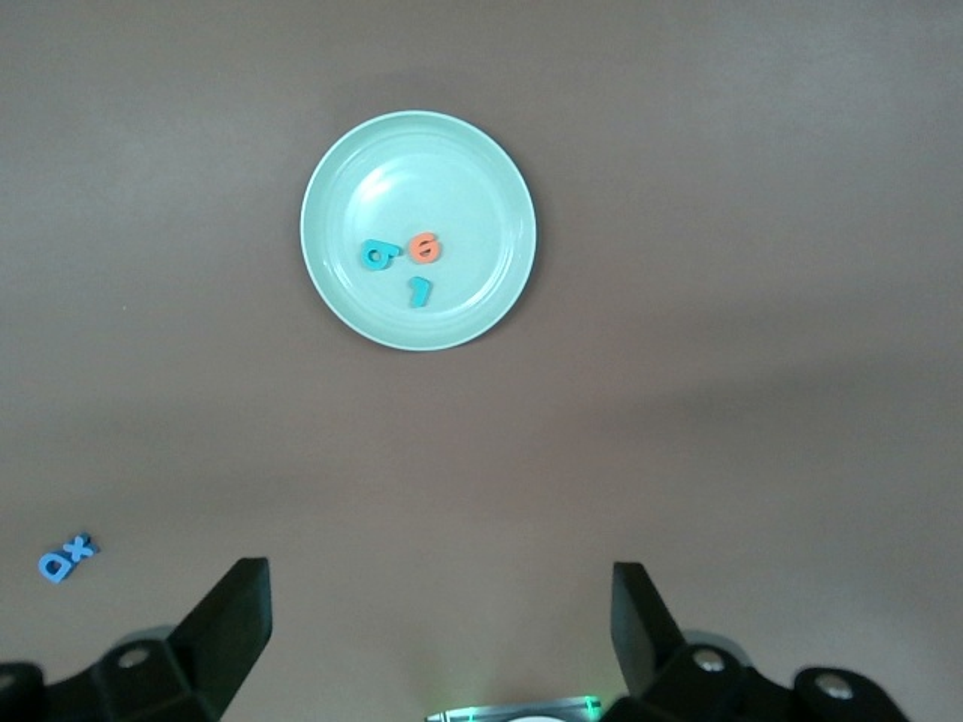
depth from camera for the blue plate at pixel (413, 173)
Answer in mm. Maybe 498 mm.
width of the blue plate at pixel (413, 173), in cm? Around 19.7 cm, I'd say.
